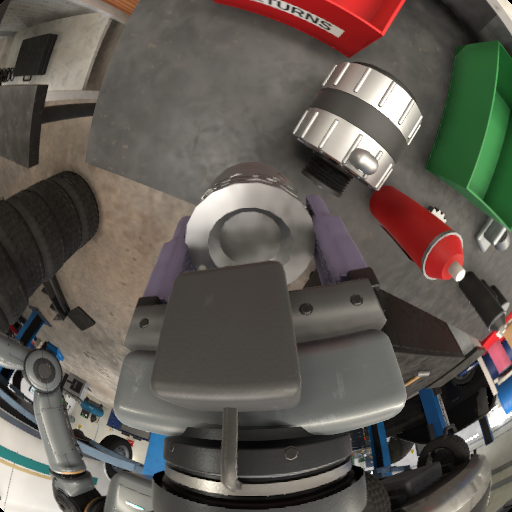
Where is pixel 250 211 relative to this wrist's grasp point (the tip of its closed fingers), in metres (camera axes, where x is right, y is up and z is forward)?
(0.000, 0.000, -0.032)

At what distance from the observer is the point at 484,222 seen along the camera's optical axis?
31.1 centimetres

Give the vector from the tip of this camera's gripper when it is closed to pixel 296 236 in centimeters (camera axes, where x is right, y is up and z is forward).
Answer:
(2.7, -1.4, -3.1)

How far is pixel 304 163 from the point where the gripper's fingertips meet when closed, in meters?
0.201

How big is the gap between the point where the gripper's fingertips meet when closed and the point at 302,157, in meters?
0.201

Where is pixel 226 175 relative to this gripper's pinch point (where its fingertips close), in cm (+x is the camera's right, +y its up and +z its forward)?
(-1.6, 2.7, -2.1)

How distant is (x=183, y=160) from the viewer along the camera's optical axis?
30.5 cm

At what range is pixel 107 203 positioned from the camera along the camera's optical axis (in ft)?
4.152

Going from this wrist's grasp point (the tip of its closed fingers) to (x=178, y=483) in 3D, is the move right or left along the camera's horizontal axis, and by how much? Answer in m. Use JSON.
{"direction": "left", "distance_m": 0.017}

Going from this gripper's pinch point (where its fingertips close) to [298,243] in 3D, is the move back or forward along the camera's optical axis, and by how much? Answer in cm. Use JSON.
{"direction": "back", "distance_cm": 2.8}

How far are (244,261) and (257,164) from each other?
7.3 centimetres

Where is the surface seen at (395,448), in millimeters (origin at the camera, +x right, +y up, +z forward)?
(3315, -4575, 2889)

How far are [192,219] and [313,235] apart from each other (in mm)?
71

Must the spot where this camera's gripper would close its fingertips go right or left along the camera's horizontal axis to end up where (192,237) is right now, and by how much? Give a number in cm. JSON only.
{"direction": "left", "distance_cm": 3.4}

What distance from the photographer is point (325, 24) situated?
0.141m

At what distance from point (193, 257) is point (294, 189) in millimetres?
81

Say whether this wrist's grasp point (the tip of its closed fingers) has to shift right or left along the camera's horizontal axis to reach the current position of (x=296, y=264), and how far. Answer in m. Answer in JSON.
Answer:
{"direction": "right", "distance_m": 0.030}

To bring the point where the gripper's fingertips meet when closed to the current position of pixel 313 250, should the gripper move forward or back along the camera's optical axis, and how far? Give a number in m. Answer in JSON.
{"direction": "back", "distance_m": 0.025}

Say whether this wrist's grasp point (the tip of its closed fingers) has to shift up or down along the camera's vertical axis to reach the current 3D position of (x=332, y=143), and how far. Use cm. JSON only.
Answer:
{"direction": "up", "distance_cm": 8.3}

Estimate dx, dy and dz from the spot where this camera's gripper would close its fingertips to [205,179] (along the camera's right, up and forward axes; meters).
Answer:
(-0.077, 0.096, 0.167)
